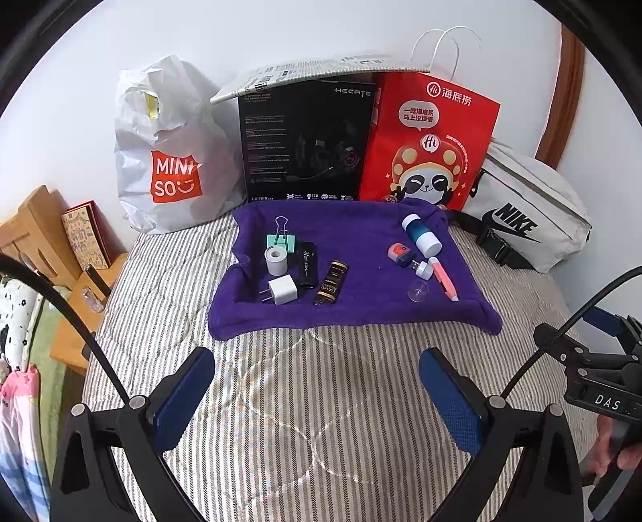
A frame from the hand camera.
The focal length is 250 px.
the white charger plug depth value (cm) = 29
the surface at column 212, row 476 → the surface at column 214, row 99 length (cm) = 43
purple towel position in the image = column 361, row 241
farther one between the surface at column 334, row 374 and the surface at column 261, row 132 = surface at column 261, row 132
